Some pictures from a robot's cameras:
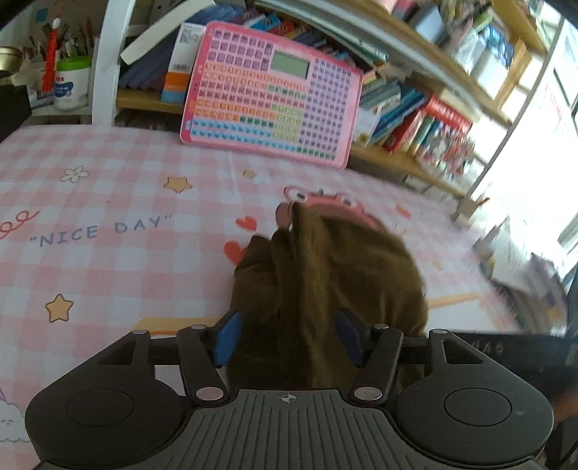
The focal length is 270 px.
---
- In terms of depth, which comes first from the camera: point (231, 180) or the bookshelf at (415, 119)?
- point (231, 180)
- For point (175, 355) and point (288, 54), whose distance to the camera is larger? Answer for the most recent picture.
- point (288, 54)
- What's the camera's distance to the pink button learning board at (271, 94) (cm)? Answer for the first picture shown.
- 38 centimetres
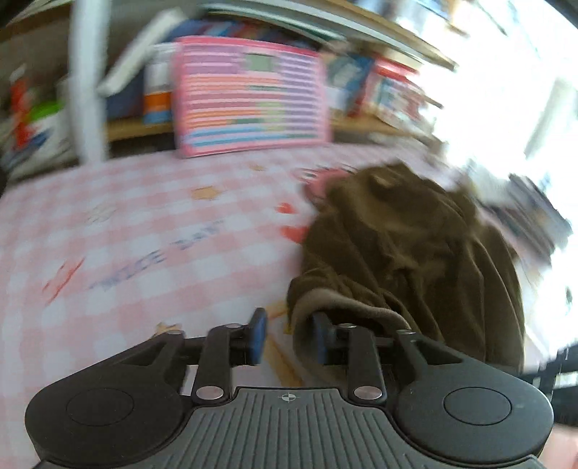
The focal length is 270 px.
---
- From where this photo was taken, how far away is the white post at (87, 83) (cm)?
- 25 centimetres
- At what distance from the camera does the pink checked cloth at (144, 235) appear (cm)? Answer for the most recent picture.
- 25 centimetres
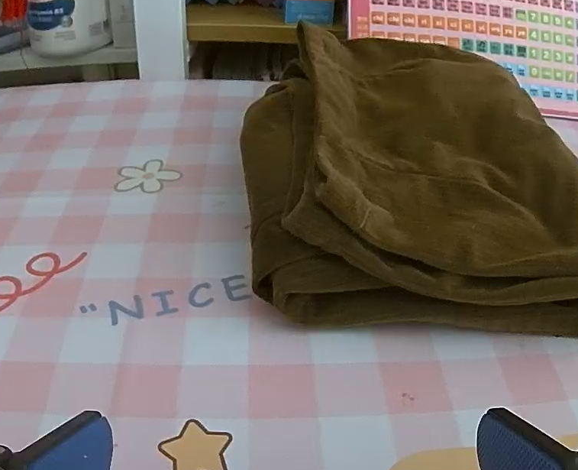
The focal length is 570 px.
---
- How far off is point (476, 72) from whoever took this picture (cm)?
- 32 centimetres
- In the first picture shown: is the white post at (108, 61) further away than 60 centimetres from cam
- no
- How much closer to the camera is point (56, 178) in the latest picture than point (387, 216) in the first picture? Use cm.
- 11 centimetres
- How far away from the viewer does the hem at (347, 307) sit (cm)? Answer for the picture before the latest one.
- 14 centimetres
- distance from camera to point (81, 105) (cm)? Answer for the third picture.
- 41 centimetres
